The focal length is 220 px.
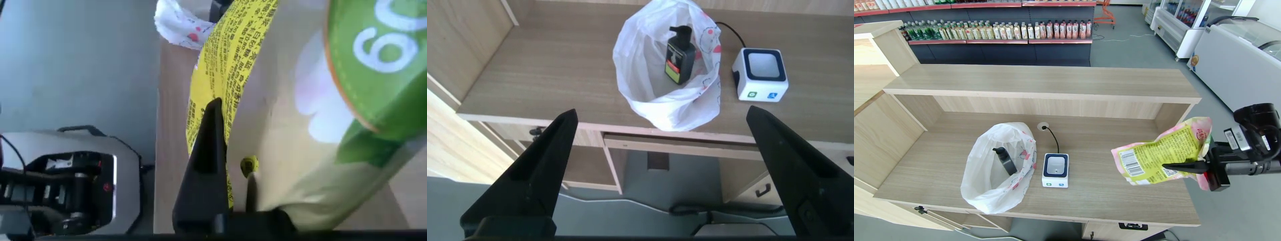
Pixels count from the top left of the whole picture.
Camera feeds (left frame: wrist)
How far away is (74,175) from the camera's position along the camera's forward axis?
87.9 cm

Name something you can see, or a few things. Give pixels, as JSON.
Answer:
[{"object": "pouch", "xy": [280, 100]}]

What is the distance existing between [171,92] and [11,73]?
1.315 metres

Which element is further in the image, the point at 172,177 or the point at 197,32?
the point at 197,32

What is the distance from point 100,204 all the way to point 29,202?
0.218 meters

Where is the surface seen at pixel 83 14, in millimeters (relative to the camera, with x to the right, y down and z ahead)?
(-908, -727, 1512)

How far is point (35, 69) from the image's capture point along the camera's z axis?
123.1 cm

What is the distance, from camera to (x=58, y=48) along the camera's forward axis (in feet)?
4.339

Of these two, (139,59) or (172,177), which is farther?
(139,59)

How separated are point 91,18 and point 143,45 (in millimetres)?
412

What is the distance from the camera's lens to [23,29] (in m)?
1.374

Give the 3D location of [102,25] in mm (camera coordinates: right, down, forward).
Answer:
(-766, -642, 1500)

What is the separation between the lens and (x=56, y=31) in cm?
139.5

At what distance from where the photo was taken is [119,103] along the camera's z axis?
124.7cm

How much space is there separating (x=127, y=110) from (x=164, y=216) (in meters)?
0.990

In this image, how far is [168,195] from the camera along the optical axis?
14.84 inches

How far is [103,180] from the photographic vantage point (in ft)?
2.890

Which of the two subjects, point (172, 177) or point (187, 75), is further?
point (187, 75)
